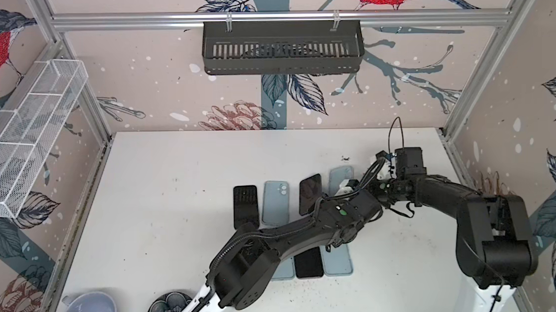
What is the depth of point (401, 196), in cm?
82.7
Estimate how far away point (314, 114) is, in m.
1.25
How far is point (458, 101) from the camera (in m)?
1.20
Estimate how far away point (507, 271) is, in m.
0.54
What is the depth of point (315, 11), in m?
0.98
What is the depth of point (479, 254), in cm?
54.0
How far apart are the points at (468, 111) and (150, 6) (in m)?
1.04
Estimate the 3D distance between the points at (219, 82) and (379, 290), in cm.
75.9
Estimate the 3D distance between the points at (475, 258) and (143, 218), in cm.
80.9
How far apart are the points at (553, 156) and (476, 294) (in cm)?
46.8
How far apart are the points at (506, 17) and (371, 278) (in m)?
0.77
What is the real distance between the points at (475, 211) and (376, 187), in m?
0.37
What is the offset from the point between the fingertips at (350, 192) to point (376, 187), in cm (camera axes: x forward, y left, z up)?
-9.9, -4.2, 2.0
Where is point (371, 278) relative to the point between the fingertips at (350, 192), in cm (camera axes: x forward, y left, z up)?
-11.5, -2.5, -20.9
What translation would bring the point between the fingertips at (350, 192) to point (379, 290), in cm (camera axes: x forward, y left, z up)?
-13.6, -3.8, -23.3
